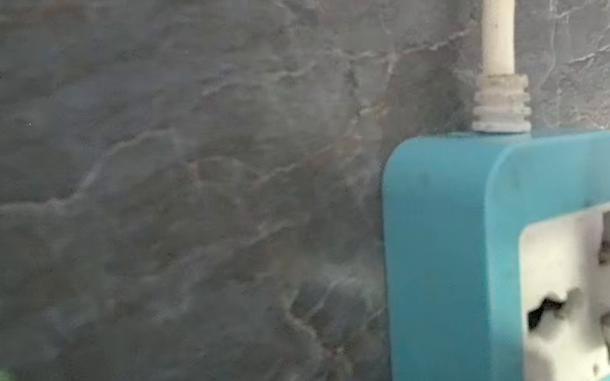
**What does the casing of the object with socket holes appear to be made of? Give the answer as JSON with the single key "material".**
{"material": "plastic"}

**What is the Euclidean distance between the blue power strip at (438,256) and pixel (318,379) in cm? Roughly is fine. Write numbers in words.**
Three centimetres

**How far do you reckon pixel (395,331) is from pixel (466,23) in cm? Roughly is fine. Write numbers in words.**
Seven centimetres

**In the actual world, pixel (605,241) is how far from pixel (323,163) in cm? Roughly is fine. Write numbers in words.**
Six centimetres

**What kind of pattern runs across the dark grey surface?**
It has a marble-like pattern of pale, irregular veins.

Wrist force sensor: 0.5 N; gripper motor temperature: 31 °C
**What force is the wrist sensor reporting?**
The wrist sensor is reporting a force of 0.5 N.

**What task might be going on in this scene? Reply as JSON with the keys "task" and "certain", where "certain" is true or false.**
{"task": "possibly plugging something into or handling a power strip", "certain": false}

